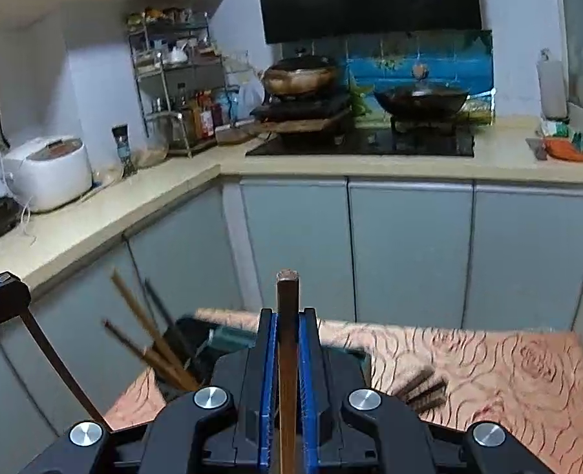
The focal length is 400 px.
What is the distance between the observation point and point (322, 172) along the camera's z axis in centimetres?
115.5

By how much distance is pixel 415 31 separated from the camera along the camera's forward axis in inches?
48.62

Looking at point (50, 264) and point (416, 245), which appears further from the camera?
point (416, 245)

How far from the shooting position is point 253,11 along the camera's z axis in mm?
1539

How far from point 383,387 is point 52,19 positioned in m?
1.440

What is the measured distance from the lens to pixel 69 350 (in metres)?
0.794

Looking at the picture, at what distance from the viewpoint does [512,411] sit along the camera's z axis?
0.402m

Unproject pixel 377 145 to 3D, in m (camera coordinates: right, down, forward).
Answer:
(0.272, -0.288, 1.213)

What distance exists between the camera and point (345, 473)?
60 mm

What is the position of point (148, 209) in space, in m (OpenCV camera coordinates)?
(-0.379, -0.072, 1.009)

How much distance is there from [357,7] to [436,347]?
4.074 feet

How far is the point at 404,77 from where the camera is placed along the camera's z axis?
1.433 m

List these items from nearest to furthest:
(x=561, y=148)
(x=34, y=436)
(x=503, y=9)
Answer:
1. (x=34, y=436)
2. (x=561, y=148)
3. (x=503, y=9)

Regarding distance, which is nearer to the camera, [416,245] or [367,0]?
[416,245]

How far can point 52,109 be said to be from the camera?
1208mm

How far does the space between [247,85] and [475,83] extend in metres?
0.974

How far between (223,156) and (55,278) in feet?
2.483

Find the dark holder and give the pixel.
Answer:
(188, 357)
